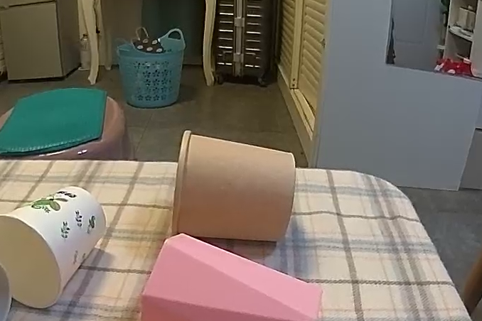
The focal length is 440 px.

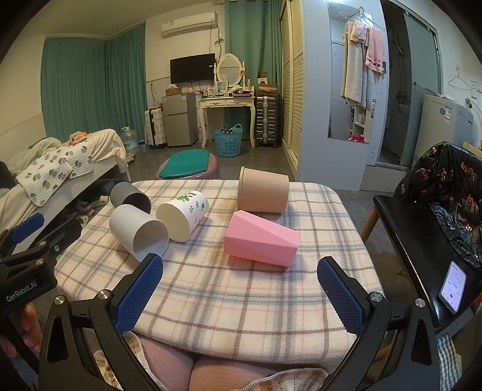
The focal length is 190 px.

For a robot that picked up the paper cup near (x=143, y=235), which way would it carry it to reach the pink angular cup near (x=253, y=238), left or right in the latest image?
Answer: Right.
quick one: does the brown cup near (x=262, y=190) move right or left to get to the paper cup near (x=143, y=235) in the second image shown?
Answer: Left.
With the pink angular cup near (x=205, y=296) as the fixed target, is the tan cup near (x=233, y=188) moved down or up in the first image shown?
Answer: Down.
